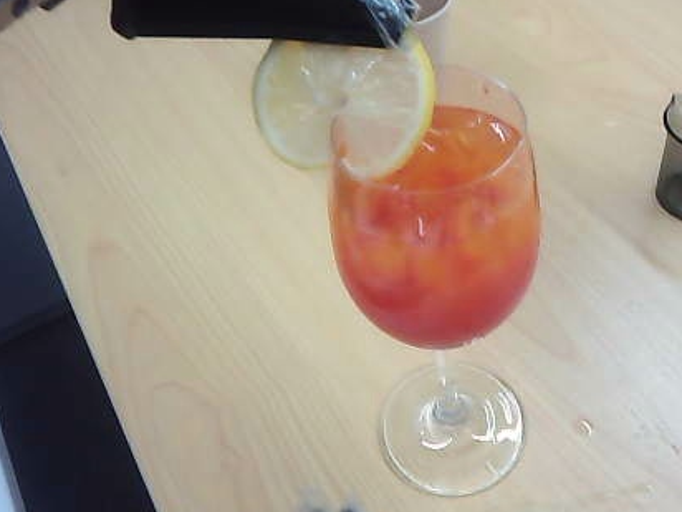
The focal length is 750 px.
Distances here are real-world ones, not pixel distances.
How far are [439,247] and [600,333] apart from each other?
0.213 meters

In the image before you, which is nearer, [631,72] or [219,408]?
[219,408]

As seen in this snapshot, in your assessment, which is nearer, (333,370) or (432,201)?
(432,201)

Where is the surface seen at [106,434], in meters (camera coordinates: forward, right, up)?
(1.289, -0.383, -0.293)

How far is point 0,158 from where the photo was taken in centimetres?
111.6

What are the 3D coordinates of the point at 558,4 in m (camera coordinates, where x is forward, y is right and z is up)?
(0.622, 0.185, 0.214)

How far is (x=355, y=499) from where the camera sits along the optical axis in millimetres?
370

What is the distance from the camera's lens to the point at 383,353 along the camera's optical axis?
422mm

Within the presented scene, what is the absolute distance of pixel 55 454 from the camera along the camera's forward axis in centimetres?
128.3

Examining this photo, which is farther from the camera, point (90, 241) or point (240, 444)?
point (90, 241)

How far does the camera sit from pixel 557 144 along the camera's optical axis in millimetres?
510

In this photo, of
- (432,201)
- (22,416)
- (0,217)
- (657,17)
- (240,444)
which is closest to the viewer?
(432,201)

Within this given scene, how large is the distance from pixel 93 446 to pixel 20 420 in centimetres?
15.2

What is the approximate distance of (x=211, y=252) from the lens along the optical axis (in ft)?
1.614

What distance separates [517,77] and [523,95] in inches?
0.93

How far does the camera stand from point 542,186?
1.597ft

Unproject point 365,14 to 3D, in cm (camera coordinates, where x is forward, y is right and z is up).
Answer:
(22.2, 0.7, 7.2)

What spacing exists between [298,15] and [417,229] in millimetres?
74

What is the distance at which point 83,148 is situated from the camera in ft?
1.914

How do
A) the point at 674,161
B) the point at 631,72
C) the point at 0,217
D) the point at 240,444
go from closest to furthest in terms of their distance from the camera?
1. the point at 240,444
2. the point at 674,161
3. the point at 631,72
4. the point at 0,217

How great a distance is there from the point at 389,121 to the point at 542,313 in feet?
0.728

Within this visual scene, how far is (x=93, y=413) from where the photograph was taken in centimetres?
132.0

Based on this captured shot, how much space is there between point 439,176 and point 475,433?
0.180 meters
